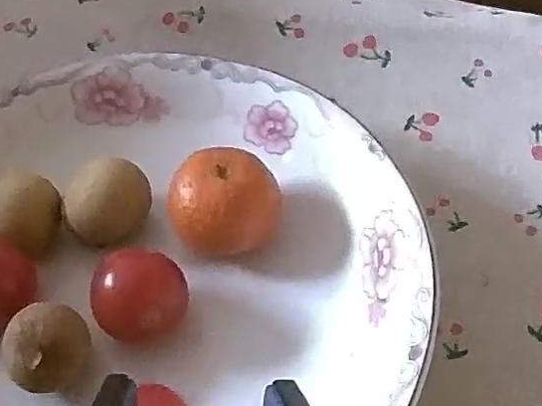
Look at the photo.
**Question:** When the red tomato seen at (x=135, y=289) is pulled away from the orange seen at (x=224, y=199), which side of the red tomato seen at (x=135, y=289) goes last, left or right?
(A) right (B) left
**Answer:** A

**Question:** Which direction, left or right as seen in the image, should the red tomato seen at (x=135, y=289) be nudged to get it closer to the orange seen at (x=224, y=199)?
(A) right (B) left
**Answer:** A

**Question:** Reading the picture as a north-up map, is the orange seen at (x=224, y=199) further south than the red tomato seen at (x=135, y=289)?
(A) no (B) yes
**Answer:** A

